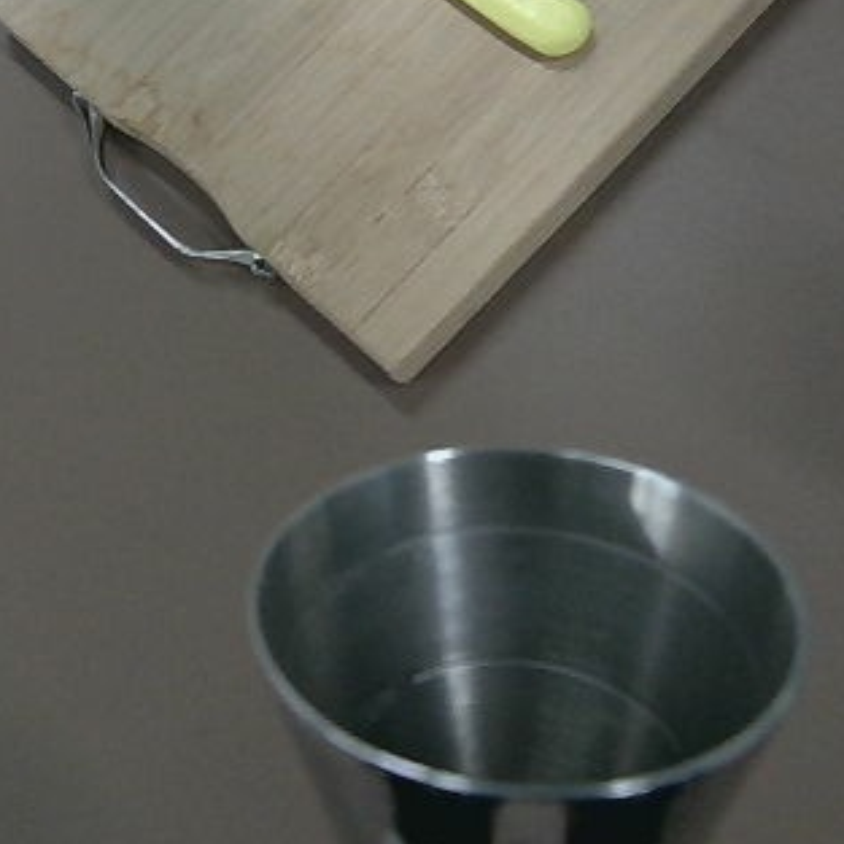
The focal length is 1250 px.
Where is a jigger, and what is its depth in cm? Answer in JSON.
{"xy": [529, 653], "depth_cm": 18.8}
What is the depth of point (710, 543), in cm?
17.4
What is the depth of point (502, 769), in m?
0.19
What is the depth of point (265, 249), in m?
0.42
